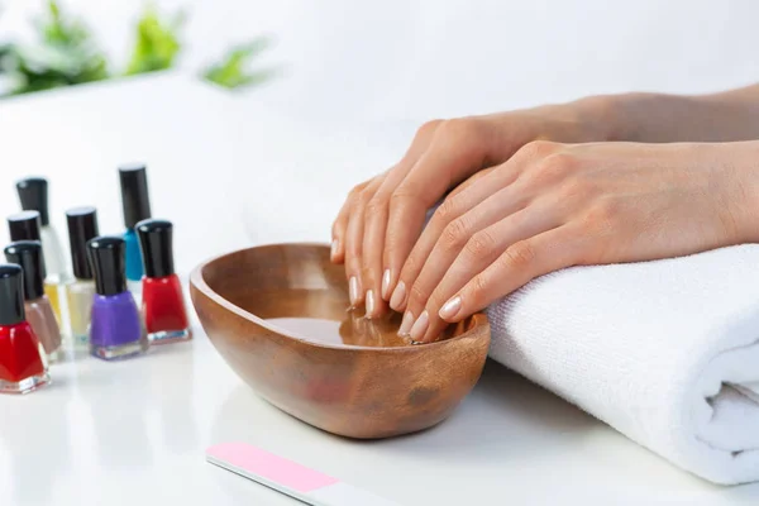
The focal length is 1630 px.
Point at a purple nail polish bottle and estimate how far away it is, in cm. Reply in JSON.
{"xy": [113, 304], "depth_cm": 89.0}
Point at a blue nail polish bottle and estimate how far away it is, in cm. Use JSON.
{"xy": [134, 214], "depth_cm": 100.3}
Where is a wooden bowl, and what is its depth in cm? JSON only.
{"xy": [330, 345], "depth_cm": 75.1}
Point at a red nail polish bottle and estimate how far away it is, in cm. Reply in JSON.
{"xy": [161, 285], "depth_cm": 90.7}
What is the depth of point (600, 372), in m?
0.754
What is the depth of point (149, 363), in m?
0.895
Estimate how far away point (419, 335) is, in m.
0.817
